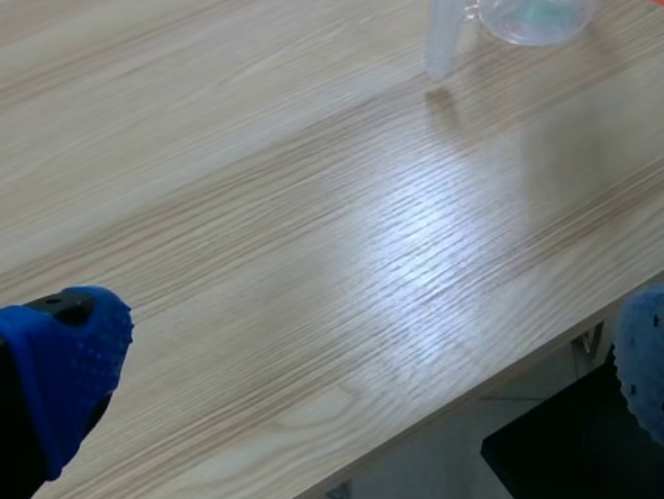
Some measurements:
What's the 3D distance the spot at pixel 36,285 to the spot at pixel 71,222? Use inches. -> roughly 1.8 in
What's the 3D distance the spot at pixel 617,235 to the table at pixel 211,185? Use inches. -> roughly 9.0 in
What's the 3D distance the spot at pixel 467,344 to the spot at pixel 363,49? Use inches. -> roughly 9.7 in
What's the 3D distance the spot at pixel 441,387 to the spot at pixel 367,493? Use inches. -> roughly 30.7 in
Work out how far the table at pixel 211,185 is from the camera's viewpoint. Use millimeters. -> Its depth is about 375 mm.
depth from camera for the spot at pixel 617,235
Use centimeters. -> Roughly 31.8 cm from the viewpoint.
